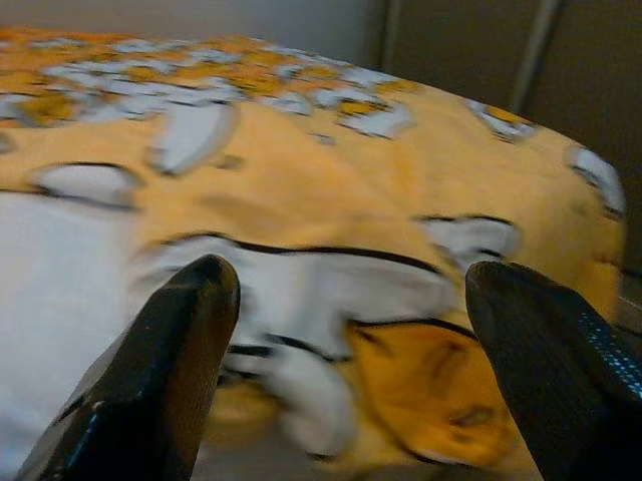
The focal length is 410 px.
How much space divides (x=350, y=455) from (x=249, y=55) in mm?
920

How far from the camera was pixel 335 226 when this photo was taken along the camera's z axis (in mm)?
312

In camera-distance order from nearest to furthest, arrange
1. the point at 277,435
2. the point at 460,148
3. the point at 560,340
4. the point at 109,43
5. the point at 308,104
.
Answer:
the point at 560,340
the point at 277,435
the point at 460,148
the point at 308,104
the point at 109,43

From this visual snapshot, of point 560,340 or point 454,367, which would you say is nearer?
point 560,340

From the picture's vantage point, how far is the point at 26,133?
0.450 meters

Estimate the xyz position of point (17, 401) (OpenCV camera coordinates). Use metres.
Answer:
(-0.180, 0.097, 0.242)

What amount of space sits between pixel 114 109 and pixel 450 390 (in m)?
0.564

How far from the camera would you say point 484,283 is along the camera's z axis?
0.316 feet

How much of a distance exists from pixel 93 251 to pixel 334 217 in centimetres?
19.5

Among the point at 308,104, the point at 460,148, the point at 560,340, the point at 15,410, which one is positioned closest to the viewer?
the point at 560,340

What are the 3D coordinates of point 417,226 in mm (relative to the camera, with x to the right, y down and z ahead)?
(77, -8, 321)

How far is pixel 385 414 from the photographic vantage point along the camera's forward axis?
0.301 metres

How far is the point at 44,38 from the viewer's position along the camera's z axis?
3.241 ft

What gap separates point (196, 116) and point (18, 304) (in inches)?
8.50

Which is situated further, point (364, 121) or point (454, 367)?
point (364, 121)

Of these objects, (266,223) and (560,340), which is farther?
(266,223)

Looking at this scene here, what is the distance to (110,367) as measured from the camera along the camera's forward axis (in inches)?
2.40

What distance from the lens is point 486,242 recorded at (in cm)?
42.6

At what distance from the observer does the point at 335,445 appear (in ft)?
0.927

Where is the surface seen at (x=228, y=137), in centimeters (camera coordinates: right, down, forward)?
(-8.2, -8.8, 36.0)

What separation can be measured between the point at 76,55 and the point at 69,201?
2.302 feet

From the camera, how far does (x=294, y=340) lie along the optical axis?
11.43 inches

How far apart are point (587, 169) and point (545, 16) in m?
0.780
